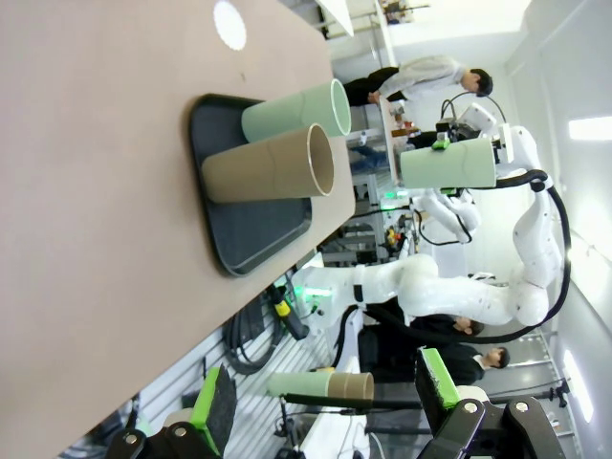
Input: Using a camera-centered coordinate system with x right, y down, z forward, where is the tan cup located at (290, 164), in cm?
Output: (-1.7, -7.6, 37.4)
